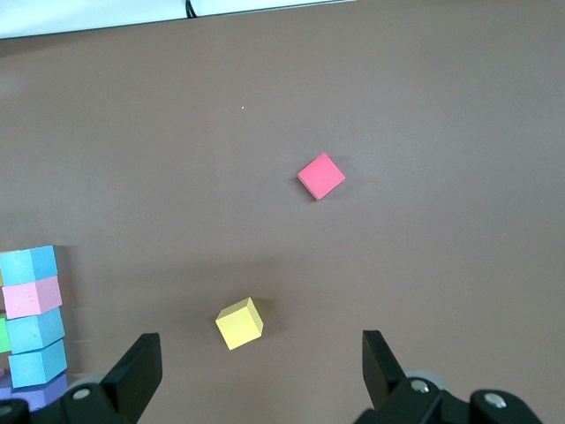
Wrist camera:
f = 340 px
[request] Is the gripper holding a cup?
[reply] No, it isn't.
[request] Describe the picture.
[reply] A black gripper is over a plain grey-brown surface with a pink cube, a yellow cube and a group of colourful blocks at the left edge.
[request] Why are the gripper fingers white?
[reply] The gripper fingers are actually black, not white.
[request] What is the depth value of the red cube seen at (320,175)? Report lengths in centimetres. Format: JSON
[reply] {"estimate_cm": 59.1}
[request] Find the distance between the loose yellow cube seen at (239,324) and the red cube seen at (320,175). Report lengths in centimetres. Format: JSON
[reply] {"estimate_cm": 29.7}
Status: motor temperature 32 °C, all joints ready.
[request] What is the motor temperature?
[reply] 32 °C
